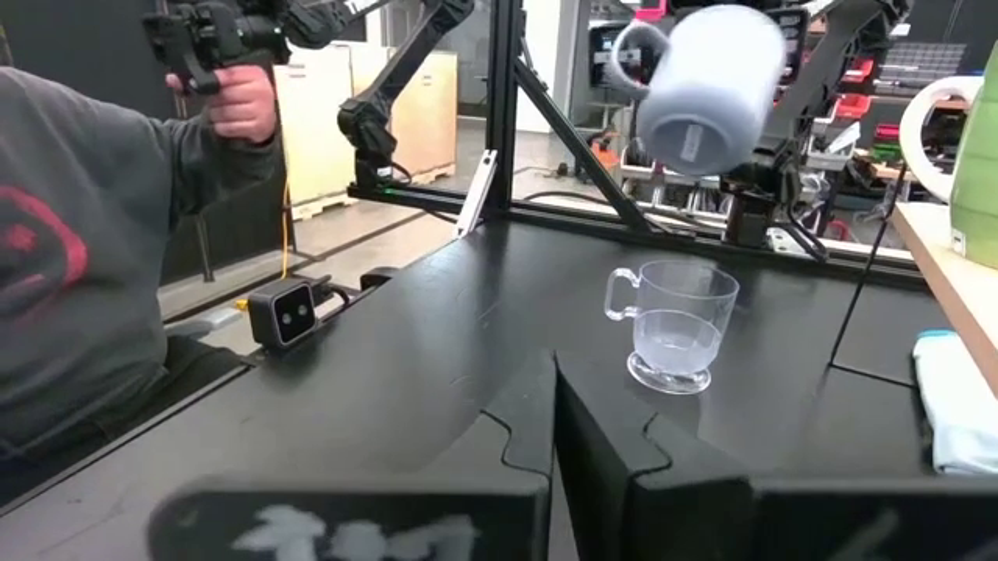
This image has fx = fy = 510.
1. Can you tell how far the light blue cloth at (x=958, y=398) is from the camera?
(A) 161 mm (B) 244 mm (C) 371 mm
(C) 371 mm
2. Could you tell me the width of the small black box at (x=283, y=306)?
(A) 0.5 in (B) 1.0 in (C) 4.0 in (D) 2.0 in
(D) 2.0 in
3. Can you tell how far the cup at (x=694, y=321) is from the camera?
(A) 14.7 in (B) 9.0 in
(A) 14.7 in
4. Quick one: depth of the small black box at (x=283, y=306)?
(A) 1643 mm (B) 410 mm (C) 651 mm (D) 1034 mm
(B) 410 mm
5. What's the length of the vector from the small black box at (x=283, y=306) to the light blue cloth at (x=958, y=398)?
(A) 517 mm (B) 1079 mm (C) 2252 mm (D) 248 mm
(A) 517 mm
